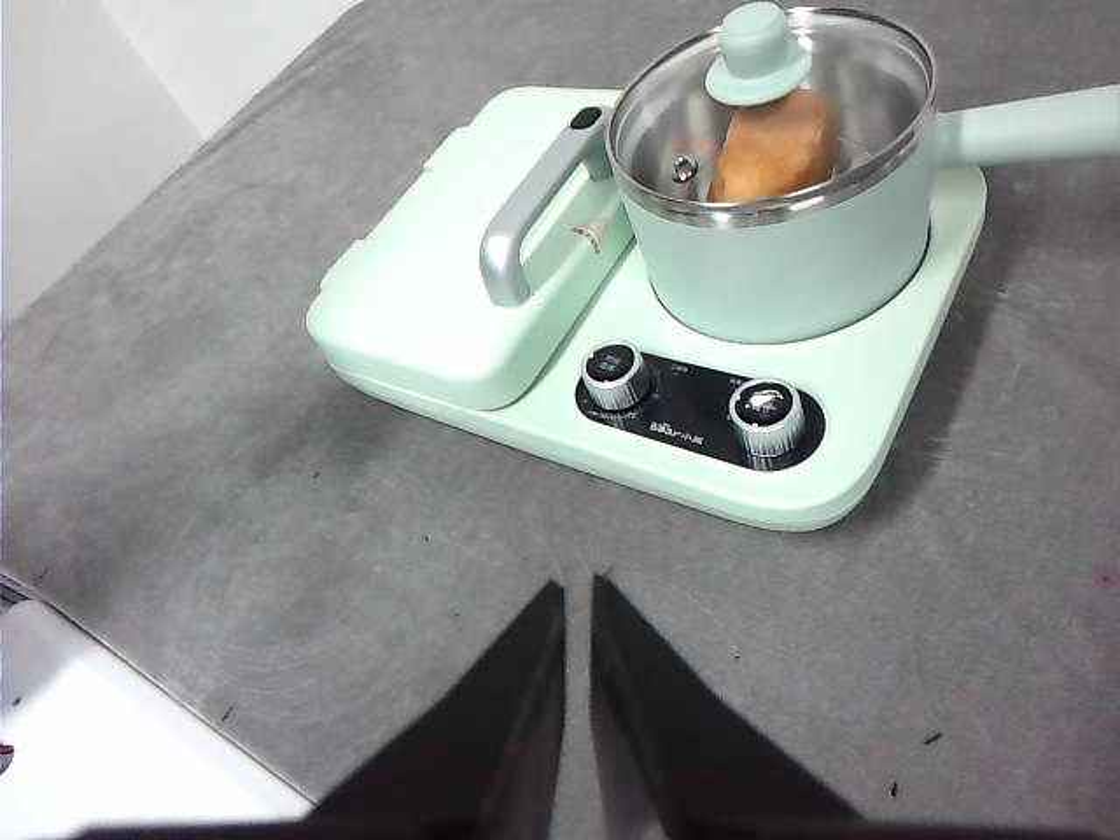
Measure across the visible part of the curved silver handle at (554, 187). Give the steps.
Real size ≈ 12.9 cm
Edges: (488, 291), (605, 108)
Apparent size = √((605 - 488)² + (291 - 108)²) = 217 px
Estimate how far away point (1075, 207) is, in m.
0.472
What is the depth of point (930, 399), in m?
0.425
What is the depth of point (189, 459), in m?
0.579
